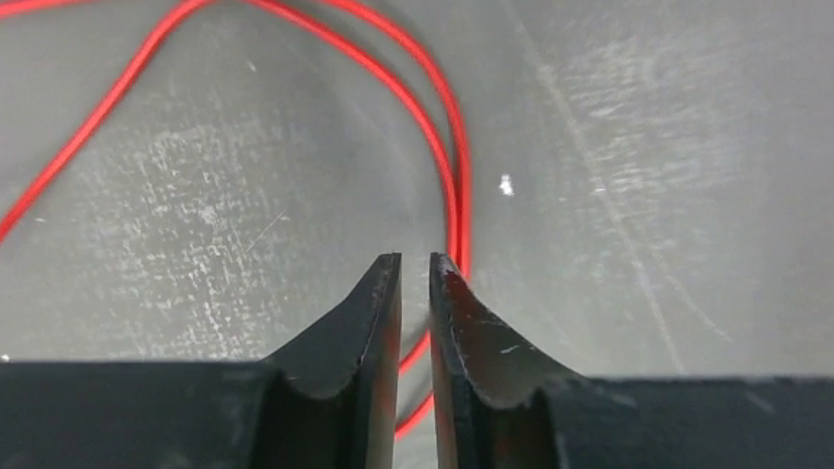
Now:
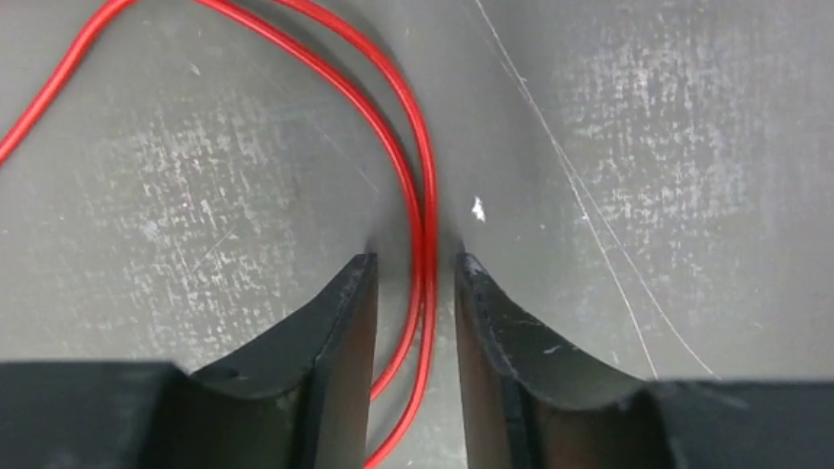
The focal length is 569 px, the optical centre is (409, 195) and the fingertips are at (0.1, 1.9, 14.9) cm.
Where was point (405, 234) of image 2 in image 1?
[441, 210]
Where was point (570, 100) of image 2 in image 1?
[586, 86]
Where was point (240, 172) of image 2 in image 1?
[292, 158]
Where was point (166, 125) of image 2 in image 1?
[224, 118]
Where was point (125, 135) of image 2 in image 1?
[186, 128]
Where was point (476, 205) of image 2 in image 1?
[504, 182]
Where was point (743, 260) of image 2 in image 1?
[739, 224]
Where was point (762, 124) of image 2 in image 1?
[754, 102]
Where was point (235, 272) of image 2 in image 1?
[286, 250]
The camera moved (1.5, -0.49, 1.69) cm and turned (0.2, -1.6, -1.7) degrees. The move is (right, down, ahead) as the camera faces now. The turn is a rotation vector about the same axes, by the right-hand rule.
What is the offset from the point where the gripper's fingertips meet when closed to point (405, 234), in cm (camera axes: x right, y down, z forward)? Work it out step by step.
Match in image 1: (441, 210)
Lens distortion: small
Corrected for the turn = (441, 210) rotated by (-0.2, 1.6, 1.7) degrees = (456, 213)
Shift in x = 456 - 405 = 51 px
Pixels from centre = 456 - 409 = 47 px
Depth = (focal length * move right - pixels from centre * move ahead) / shift = (569 * 1.5 - 47 * 1.69) / 51 = (853.5 - 79.43) / 51 = 774.07 / 51 = 15.2 cm
Right of the camera = (x - centre x) * depth / focal length = (405 - 409) * 15.2 / 569 = -0.1 cm
Down from the camera = (y - centre y) * depth / focal length = (234 - 195) * 15.2 / 569 = 1.0 cm
From the fingertips = (right, down, depth) - fingertips = (-0.1, 1.0, 15.2) - (0.1, 1.9, 14.9) = (-0.2, -0.9, 0.3) cm
Between the fingers? maybe
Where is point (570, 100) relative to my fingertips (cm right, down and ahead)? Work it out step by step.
Match in image 1: (586, 86)
Lens distortion: small
Corrected for the turn = (586, 86) rotated by (-0.2, 1.6, 1.7) degrees = (607, 93)
Shift in x = 607 - 570 = 37 px
Pixels from centre = 607 - 409 = 198 px
Depth = (focal length * move right - pixels from centre * move ahead) / shift = (569 * 1.5 - 198 * 1.69) / 37 = (853.5 - 334.62) / 37 = 518.88 / 37 = 14.0 cm
Right of the camera = (x - centre x) * depth / focal length = (570 - 409) * 14.0 / 569 = 4.0 cm
Down from the camera = (y - centre y) * depth / focal length = (100 - 195) * 14.0 / 569 = -2.3 cm
From the fingertips = (right, down, depth) - fingertips = (4.0, -2.3, 14.0) - (0.1, 1.9, 14.9) = (3.9, -4.2, -0.9) cm
Between the fingers? no
